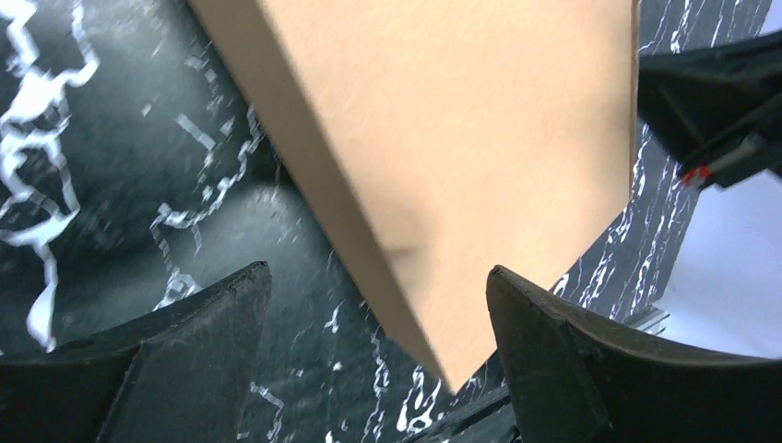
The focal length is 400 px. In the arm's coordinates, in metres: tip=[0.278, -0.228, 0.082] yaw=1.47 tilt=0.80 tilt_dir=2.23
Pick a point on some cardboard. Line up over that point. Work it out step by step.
Cardboard: pixel (446, 113)
Where the gripper would land: (299, 223)
Gap right in the picture ≈ 0.034 m
Gap up in the picture ≈ 0.056 m
Picture right, in the arm's axes = (cos(yaw), sin(yaw)) = (cos(1.47), sin(1.47)) = (0.101, 0.995)
Picture up, in the arm's axes = (-sin(yaw), cos(yaw)) = (-0.995, 0.101)
Move = gap right × picture right + gap up × picture up = 0.034 × (0.101, 0.995) + 0.056 × (-0.995, 0.101) = (-0.052, 0.039) m
Goal = tip + move = (0.278, -0.228) + (-0.052, 0.039) = (0.226, -0.189) m
Distance to move = √((-0.052)² + 0.039²) = 0.065 m
Lined up to begin with (within 0.02 m)? 0.065 ≥ 0.02, so no
